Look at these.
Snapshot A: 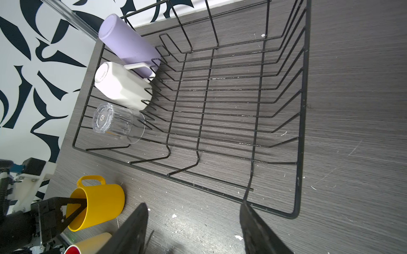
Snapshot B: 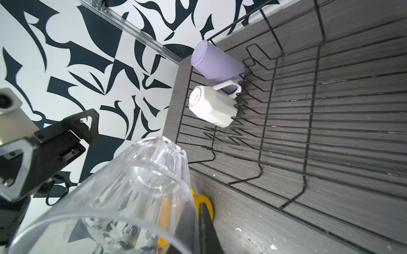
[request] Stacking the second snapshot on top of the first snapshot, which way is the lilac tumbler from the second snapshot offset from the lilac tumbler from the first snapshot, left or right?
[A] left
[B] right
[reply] B
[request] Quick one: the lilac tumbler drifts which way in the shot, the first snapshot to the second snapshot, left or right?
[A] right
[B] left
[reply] A
